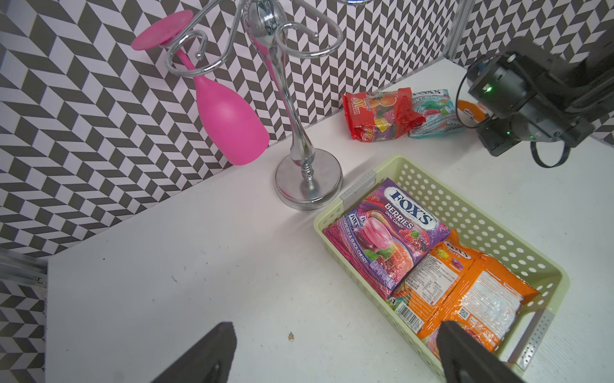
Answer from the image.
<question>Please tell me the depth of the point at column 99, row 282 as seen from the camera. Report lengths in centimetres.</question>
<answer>approx. 39.2 centimetres</answer>
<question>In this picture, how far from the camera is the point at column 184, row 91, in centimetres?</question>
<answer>approx. 37.1 centimetres</answer>
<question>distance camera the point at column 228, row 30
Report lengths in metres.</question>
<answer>approx. 0.355 metres</answer>
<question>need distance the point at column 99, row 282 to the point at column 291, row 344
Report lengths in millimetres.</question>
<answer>approx. 375 millimetres</answer>
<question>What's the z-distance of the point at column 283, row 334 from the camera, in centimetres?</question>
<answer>approx. 33.1 centimetres</answer>
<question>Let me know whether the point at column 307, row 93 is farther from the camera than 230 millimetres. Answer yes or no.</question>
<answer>yes</answer>
